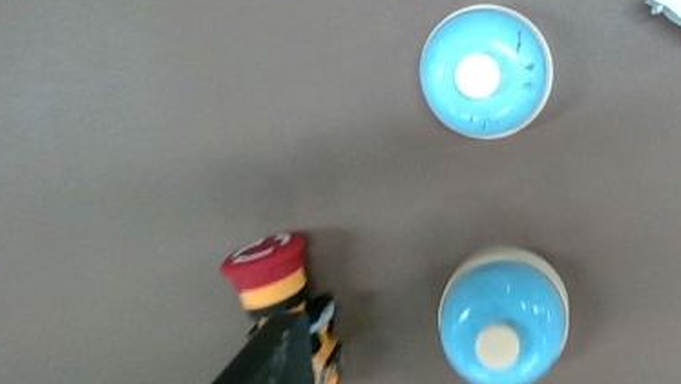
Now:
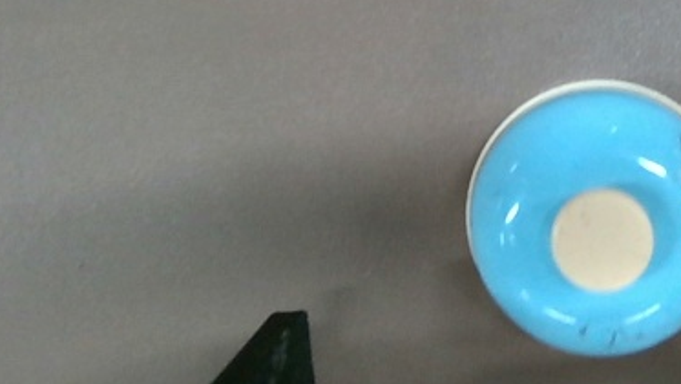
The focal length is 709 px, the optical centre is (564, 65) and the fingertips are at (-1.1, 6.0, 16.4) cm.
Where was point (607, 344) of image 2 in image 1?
[481, 126]
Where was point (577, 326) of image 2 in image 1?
[468, 117]
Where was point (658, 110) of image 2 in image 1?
[508, 19]
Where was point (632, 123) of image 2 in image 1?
[493, 24]
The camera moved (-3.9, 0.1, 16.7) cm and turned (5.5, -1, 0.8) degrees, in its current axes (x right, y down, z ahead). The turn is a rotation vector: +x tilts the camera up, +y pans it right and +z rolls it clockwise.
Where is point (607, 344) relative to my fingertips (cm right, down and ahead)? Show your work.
Match in image 1: (481, 126)
Lens distortion: small
With the camera's turn undone = (481, 126) rotated by (-5.5, 1, -0.8) degrees = (494, 196)
Parallax in y = 196 - 344 = -148 px
Pixels from centre = 196 - 65 = 131 px
Depth = (focal length · move down - pixels from centre · move ahead) / parallax = (709 · 0.1 - 131 · 16.7) / (-148) = (70.9 - 2187.7) / (-148) = -2116.8 / (-148) = 14.3 cm
Right of the camera = (x - centre x) · depth / focal length = (607 - 564) · 14.3 / 709 = 0.9 cm
Down from the camera = (y - centre y) · depth / focal length = (344 - 65) · 14.3 / 709 = 5.6 cm
Offset = (right, down, depth) - fingertips = (0.9, 5.6, 14.3) - (-1.1, 6.0, 16.4) = (2.0, -0.4, -2.1) cm
If I closed now, would that point be between the fingertips? yes
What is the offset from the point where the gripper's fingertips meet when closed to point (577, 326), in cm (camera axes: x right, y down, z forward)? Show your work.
Match in image 1: (468, 117)
Lens distortion: small
With the camera's turn undone = (468, 117) rotated by (-5.5, 1, -0.8) degrees = (481, 187)
Parallax in y = 187 - 326 = -139 px
Pixels from centre = 187 - 65 = 122 px
Depth = (focal length · move down - pixels from centre · move ahead) / parallax = (709 · 0.1 - 122 · 16.7) / (-139) = (70.9 - 2037.4) / (-139) = -1966.5 / (-139) = 14.1 cm
Right of the camera = (x - centre x) · depth / focal length = (577 - 564) · 14.1 / 709 = 0.3 cm
Down from the camera = (y - centre y) · depth / focal length = (326 - 65) · 14.1 / 709 = 5.2 cm
Offset = (right, down, depth) - fingertips = (0.3, 5.2, 14.1) - (-1.1, 6.0, 16.4) = (1.4, -0.8, -2.3) cm
If I closed now, would that point be between the fingertips? yes
